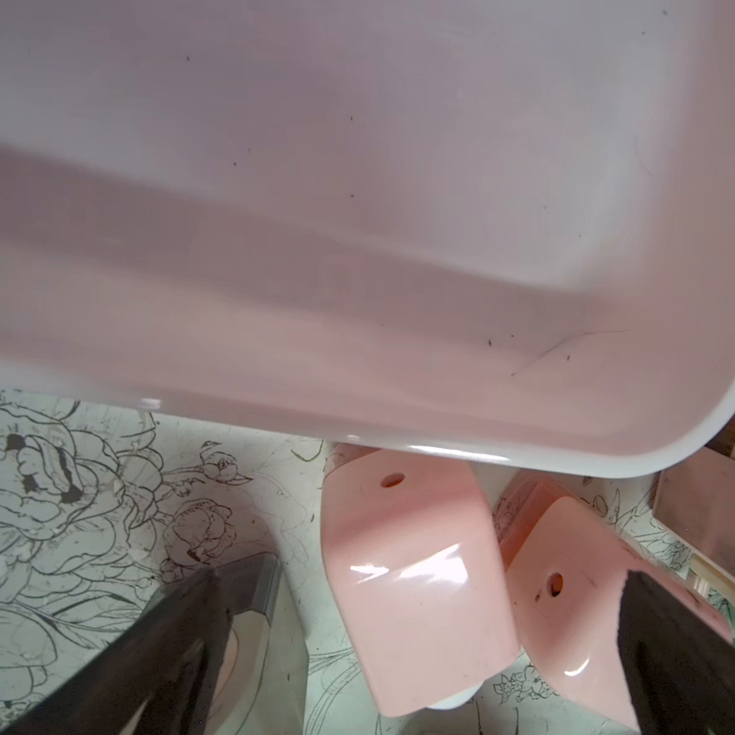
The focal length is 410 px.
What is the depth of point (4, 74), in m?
0.143
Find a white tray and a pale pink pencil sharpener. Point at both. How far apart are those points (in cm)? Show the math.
White tray: at (421, 225), depth ~ 17.8 cm
Pale pink pencil sharpener: at (408, 537), depth ~ 12.1 cm
Gap across the image ~ 10.3 cm
Depth gap = 17.8 - 12.1 = 5.7 cm
Distance = sqrt(gap across the image**2 + depth gap**2) = sqrt(10.3**2 + 5.7**2) = 11.8 cm
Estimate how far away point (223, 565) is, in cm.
18.8
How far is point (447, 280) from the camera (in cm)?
18.4
